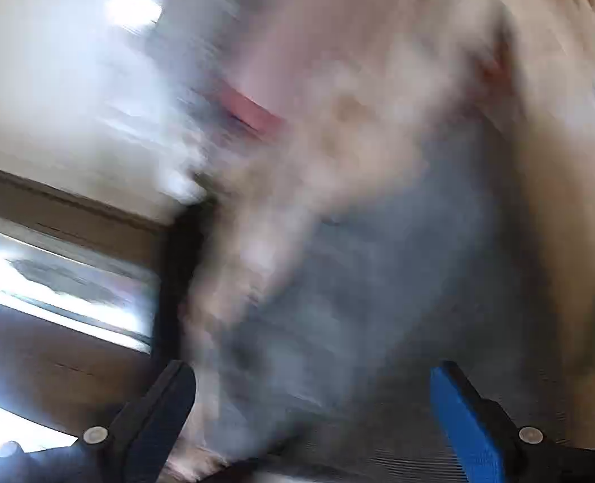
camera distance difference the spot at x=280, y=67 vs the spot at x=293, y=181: 159 mm
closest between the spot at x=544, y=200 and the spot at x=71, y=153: the spot at x=544, y=200
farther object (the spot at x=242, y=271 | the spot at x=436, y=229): the spot at x=242, y=271
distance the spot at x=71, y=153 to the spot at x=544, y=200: 1556 mm
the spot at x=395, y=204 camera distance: 232 mm
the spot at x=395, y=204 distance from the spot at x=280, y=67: 541 mm
